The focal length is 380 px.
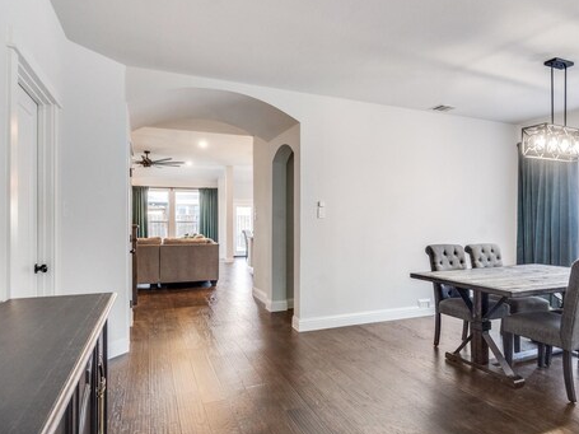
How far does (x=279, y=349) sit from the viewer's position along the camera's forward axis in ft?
11.6

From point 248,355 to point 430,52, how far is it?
2973 millimetres

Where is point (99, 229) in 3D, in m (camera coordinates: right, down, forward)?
(-1.53, 0.10, 3.28)

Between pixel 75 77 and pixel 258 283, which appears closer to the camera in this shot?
pixel 75 77

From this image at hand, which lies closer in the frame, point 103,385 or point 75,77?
point 103,385

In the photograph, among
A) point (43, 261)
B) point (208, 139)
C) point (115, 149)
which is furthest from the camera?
point (208, 139)

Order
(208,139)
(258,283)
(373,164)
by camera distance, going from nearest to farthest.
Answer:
(373,164)
(258,283)
(208,139)

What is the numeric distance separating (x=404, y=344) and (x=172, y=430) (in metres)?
2.25

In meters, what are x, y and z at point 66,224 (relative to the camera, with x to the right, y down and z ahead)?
(-1.69, 0.06, 3.08)

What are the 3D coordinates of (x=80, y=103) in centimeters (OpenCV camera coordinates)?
(-162, -89, 314)

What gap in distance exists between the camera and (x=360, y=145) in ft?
14.5

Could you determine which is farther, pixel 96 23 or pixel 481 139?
pixel 481 139

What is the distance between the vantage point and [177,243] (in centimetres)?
680

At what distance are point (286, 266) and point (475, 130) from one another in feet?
10.3

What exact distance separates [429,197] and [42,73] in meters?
4.07

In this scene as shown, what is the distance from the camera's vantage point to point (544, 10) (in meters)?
2.32

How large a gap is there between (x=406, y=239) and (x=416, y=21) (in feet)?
8.92

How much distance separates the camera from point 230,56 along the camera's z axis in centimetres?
321

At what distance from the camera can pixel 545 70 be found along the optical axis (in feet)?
10.8

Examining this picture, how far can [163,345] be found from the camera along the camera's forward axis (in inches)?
147

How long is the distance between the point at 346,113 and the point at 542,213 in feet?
9.54

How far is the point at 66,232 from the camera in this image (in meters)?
3.09

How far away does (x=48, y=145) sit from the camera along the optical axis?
107 inches
